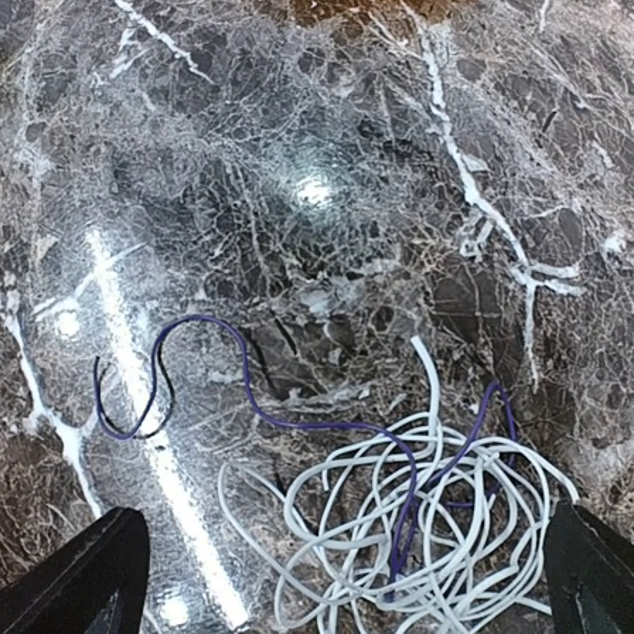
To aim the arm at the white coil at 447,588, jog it 2 in right and 3 in down.
